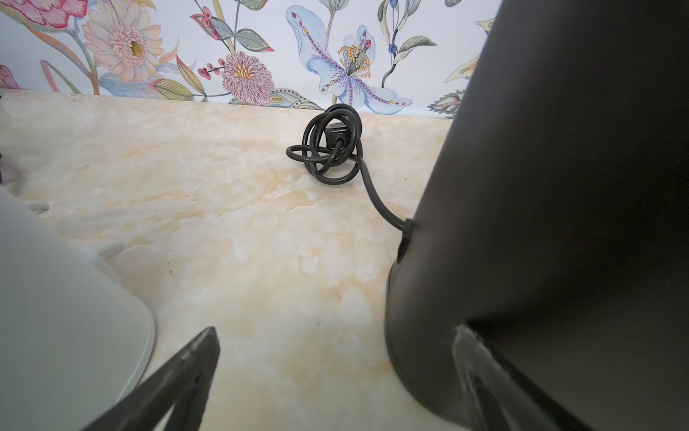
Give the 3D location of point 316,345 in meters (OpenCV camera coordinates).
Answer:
(-0.014, 0.090, 0.168)

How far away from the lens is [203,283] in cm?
19.5

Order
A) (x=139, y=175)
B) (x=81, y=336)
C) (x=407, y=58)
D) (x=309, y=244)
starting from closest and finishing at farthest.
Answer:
(x=81, y=336) → (x=309, y=244) → (x=139, y=175) → (x=407, y=58)

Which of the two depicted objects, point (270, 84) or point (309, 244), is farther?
point (270, 84)

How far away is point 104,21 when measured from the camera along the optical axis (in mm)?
375

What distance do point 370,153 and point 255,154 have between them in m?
0.156

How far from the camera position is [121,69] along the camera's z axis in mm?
419

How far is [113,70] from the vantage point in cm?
42.1

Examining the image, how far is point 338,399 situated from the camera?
0.148 meters

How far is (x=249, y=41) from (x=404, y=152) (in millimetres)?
300

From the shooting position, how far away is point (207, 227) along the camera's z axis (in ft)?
0.768

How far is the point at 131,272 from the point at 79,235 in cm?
7.4

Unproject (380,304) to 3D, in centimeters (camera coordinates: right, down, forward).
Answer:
(3.5, 7.2, 19.2)

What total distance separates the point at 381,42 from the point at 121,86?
468 mm

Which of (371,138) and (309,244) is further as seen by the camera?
(371,138)

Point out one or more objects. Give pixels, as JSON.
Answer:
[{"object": "coiled cord", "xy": [332, 144]}]

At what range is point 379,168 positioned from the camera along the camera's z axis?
31.6 cm

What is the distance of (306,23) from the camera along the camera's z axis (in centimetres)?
37.1
